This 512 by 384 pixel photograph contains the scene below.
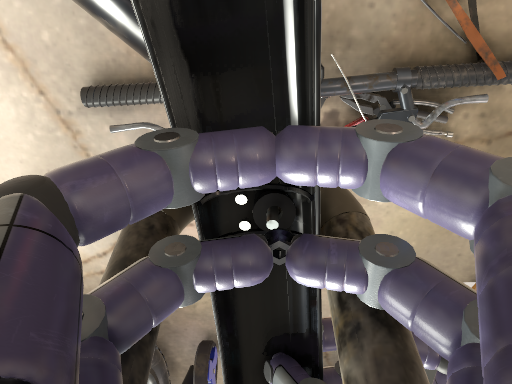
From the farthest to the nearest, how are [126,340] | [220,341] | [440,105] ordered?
1. [440,105]
2. [220,341]
3. [126,340]

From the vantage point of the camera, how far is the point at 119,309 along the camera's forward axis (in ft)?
0.378

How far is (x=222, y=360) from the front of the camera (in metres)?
0.219

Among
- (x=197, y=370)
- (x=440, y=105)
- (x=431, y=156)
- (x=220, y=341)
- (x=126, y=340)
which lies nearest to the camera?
(x=431, y=156)

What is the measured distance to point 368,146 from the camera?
0.107 metres

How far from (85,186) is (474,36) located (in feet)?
1.615

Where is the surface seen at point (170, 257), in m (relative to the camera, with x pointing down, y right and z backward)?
(0.023, -0.030, -0.134)

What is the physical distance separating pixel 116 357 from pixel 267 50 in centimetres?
11.4

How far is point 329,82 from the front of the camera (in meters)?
0.442

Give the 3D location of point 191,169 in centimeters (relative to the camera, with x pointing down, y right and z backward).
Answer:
(-0.7, -1.9, -11.1)

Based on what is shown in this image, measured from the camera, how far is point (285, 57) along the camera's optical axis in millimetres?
140

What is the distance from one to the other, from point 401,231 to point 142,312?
54.6cm

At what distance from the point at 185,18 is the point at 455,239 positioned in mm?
593

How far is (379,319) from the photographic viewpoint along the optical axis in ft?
0.467

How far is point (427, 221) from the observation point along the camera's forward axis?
0.584 meters

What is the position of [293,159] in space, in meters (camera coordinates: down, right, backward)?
(-0.010, 0.011, -0.112)

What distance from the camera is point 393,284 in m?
0.122

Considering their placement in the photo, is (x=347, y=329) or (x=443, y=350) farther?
(x=347, y=329)

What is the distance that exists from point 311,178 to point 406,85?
0.391 m

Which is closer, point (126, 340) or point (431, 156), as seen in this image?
point (431, 156)

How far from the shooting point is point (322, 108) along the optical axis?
19.69 inches

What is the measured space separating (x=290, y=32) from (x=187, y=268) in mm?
90

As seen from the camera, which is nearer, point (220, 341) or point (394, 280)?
point (394, 280)
